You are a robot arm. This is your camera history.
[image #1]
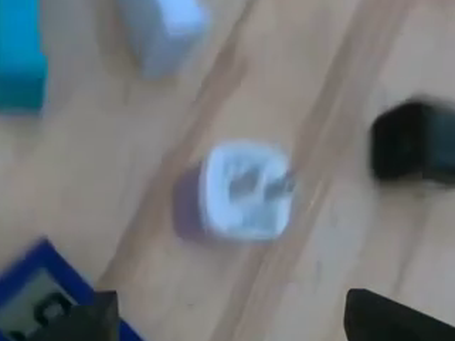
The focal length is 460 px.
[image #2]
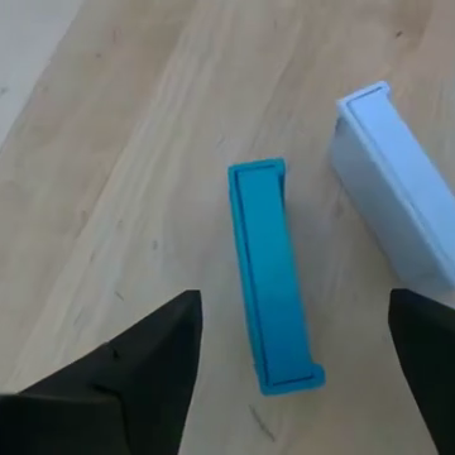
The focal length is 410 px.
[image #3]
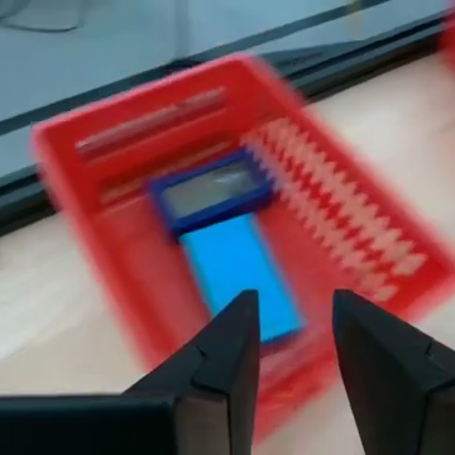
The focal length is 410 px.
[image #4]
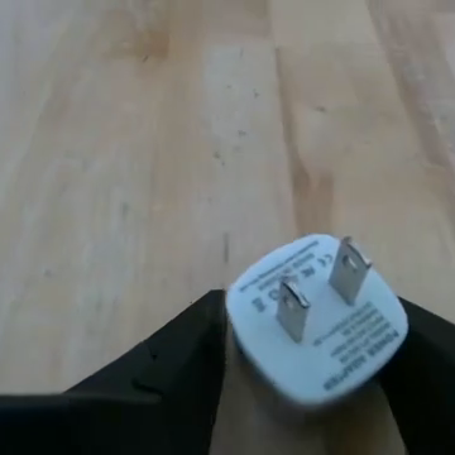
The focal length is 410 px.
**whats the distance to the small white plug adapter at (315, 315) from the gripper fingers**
about 27mm

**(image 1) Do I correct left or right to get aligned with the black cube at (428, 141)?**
right

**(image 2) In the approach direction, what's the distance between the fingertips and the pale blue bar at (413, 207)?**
about 6mm

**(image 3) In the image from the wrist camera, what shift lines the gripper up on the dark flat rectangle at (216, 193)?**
31mm left, then 1mm up

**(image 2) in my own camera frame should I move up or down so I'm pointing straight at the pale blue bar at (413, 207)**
up

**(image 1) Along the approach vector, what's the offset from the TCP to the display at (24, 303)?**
about 25mm

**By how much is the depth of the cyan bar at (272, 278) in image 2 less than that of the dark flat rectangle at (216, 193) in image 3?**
108mm

